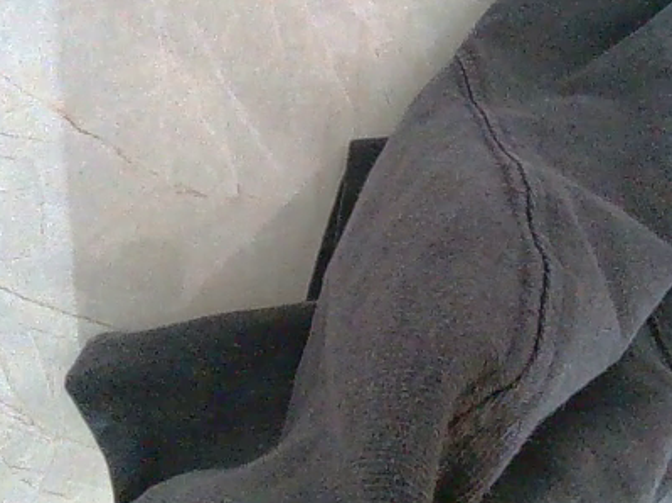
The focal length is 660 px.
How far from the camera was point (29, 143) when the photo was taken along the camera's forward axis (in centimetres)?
20.6

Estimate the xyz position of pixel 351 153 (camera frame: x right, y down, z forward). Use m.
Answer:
(0.006, -0.033, 0.228)

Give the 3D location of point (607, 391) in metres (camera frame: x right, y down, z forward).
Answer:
(0.073, 0.038, 0.170)

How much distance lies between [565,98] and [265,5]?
102mm

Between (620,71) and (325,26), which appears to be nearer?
(620,71)

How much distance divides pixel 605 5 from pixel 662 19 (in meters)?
0.021

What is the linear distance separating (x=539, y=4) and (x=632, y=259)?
116 mm

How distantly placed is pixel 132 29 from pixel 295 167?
0.211 ft

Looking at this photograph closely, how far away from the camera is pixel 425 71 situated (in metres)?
0.242

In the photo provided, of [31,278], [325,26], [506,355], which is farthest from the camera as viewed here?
[325,26]

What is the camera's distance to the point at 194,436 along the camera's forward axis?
19.5 cm

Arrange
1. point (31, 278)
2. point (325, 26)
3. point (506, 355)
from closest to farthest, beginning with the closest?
1. point (506, 355)
2. point (31, 278)
3. point (325, 26)

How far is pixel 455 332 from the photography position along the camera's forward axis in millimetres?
104

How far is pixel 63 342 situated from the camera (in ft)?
0.675

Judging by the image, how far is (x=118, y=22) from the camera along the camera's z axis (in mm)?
214

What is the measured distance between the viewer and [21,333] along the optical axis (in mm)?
203

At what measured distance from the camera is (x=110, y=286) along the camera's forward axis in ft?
0.690

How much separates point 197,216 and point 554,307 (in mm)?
134

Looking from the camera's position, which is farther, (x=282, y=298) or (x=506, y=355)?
(x=282, y=298)

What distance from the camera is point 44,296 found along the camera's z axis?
0.205 meters

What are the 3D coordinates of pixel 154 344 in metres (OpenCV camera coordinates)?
(-0.052, 0.027, 0.195)

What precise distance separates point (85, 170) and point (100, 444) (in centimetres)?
8.2
